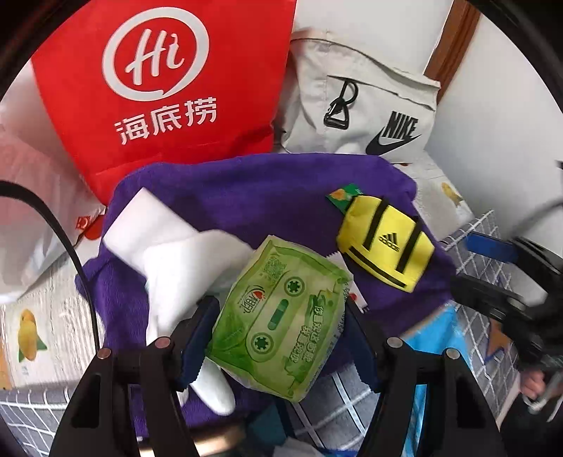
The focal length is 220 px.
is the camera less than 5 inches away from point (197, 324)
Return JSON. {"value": true}
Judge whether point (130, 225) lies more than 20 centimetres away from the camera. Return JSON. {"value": false}
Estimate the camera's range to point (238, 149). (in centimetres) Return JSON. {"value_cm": 21.6}
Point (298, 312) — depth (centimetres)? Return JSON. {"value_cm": 9.7}
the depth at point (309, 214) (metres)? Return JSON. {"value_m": 0.232}
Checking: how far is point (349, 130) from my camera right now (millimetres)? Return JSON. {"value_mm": 226}
